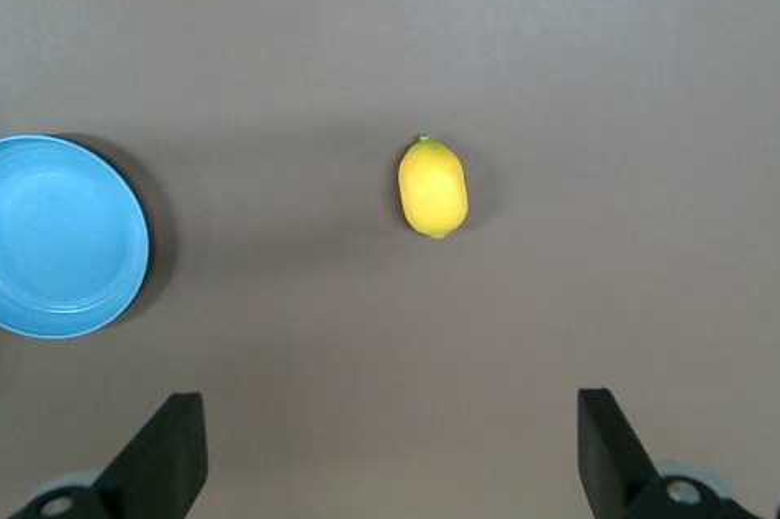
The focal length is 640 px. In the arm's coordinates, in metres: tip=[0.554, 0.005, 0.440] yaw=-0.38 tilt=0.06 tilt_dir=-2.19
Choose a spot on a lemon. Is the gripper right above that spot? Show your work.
Lemon: pixel (433, 189)
Going straight down, the gripper lands at: (424, 156)
Offset right in the picture ≈ 0.008 m
Offset up in the picture ≈ -0.027 m
Picture right, in the arm's axes = (cos(yaw), sin(yaw)) = (cos(-0.38), sin(-0.38)) = (0.929, -0.371)
Picture up, in the arm's axes = (-sin(yaw), cos(yaw)) = (0.371, 0.929)
Move = offset right × picture right + offset up × picture up = 0.008 × (0.929, -0.371) + (-0.027) × (0.371, 0.929) = (-0.003, -0.028) m
New position = tip + move = (0.554, 0.005) + (-0.003, -0.028) = (0.551, -0.023) m
Distance to move = √((-0.003)² + (-0.028)²) = 0.028 m
Lined up (within 0.02 m)? 0.028 ≥ 0.02, so no
